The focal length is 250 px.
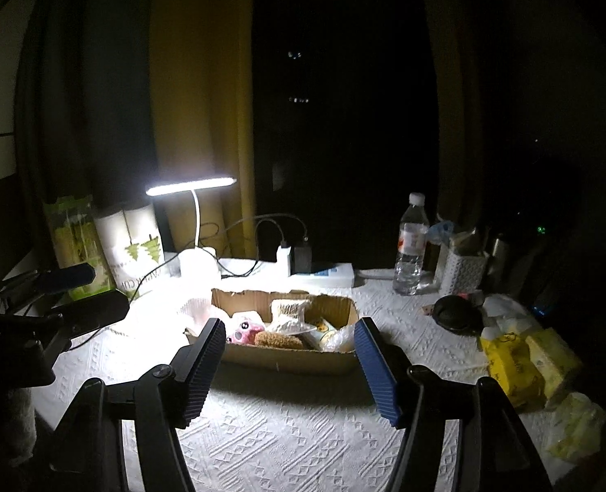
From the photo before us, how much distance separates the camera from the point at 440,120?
0.831 m

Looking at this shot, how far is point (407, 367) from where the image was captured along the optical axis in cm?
8.2

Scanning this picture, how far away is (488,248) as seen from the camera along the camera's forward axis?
1.610 ft

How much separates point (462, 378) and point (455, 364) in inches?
1.35

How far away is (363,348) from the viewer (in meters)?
0.108

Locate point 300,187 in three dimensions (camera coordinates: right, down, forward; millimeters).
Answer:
(-6, -191, 808)

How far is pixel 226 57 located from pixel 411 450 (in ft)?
2.530

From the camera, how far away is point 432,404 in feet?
0.201

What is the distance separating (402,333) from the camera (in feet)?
1.396

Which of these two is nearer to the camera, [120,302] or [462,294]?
[120,302]

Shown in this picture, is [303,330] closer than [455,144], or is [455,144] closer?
[303,330]

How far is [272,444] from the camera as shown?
24.2cm

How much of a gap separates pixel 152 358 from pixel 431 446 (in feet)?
1.465

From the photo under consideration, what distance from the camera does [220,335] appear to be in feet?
0.363

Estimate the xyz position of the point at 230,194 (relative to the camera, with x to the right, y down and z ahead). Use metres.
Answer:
(-0.214, -0.154, 0.714)

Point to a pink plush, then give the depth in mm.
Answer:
(244, 332), 366 mm

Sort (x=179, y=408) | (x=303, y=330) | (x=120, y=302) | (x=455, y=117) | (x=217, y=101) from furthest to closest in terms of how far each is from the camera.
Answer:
1. (x=455, y=117)
2. (x=217, y=101)
3. (x=303, y=330)
4. (x=120, y=302)
5. (x=179, y=408)

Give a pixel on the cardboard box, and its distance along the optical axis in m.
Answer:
(285, 358), 0.327 m

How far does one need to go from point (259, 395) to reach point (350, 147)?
778mm

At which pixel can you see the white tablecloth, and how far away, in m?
(293, 437), 0.253 m
